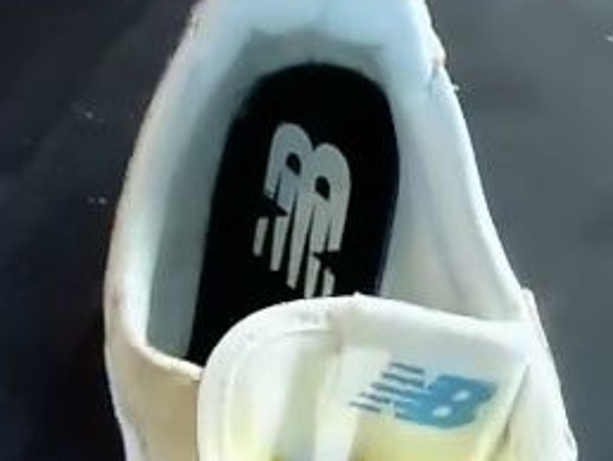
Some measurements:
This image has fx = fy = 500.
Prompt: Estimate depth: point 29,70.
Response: Roughly 7.8 inches.

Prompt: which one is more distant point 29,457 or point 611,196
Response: Point 611,196.

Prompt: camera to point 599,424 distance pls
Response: Roughly 7.6 inches.

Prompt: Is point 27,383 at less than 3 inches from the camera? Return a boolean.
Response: False

